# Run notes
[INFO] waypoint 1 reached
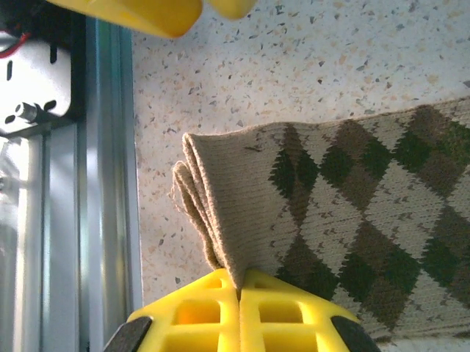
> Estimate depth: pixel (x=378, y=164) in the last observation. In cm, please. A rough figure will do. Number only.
10
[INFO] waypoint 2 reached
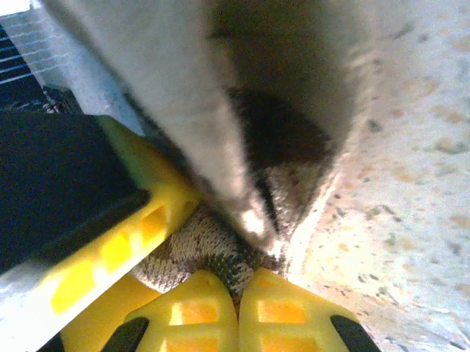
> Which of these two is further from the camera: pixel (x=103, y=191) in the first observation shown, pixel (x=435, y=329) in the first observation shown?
pixel (x=103, y=191) in the first observation shown
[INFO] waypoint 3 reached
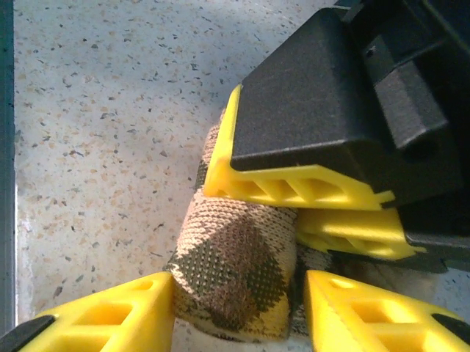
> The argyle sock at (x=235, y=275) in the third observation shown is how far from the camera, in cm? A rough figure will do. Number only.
9
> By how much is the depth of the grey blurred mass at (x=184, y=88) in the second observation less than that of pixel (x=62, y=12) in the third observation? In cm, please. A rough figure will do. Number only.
6
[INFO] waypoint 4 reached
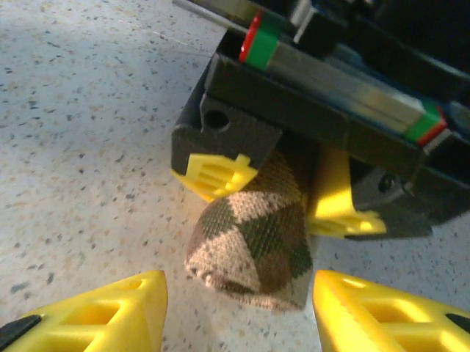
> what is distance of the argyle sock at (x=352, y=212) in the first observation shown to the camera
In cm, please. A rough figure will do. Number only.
10
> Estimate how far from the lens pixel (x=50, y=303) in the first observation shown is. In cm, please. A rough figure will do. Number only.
16
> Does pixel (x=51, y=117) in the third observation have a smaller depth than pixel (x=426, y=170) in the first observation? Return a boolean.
False
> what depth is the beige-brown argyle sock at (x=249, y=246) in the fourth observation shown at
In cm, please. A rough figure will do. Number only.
9
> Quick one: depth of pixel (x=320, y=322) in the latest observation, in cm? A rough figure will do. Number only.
9
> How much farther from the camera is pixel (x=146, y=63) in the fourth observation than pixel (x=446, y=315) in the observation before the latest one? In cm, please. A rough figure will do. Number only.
11
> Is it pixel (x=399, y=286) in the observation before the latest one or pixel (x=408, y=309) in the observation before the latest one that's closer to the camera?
pixel (x=408, y=309) in the observation before the latest one
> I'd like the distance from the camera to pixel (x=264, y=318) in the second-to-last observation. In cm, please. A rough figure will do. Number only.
8
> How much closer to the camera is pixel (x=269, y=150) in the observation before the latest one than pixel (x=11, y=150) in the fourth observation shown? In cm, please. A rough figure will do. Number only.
6
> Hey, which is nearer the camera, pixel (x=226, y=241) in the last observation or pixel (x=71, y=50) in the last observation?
pixel (x=226, y=241) in the last observation
